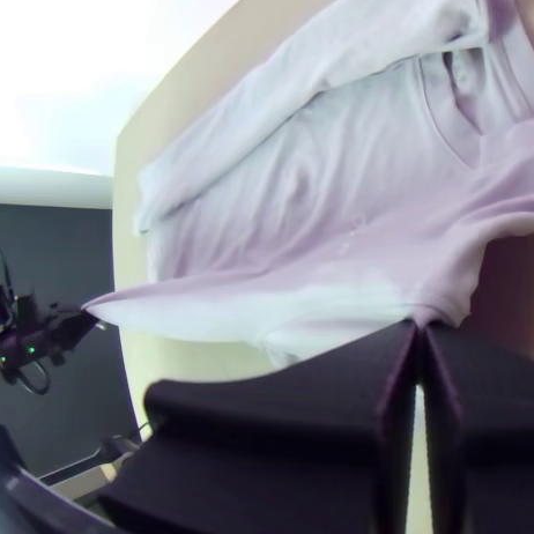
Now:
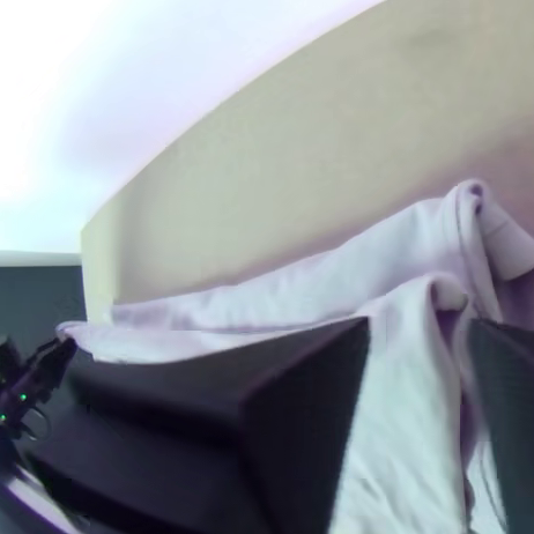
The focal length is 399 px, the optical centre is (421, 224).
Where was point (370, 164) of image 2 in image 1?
out of view
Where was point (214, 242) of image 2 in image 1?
[275, 34]
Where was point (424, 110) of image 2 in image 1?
out of view
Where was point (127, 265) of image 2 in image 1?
[175, 115]
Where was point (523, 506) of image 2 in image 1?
on the gripper
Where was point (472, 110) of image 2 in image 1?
out of view
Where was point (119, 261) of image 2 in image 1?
[165, 120]
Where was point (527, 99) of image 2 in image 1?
out of view
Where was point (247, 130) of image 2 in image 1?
out of view
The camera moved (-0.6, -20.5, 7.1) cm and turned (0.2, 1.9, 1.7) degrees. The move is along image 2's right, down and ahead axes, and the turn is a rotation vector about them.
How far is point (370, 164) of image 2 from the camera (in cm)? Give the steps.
Same point in image 1: out of view, so can't triangulate
Estimated depth ~ 20.2 cm
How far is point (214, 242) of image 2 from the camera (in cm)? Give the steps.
Same point in image 1: (275, 34)
Lens distortion: too large to triangulate
Estimated depth ~ 28.4 cm
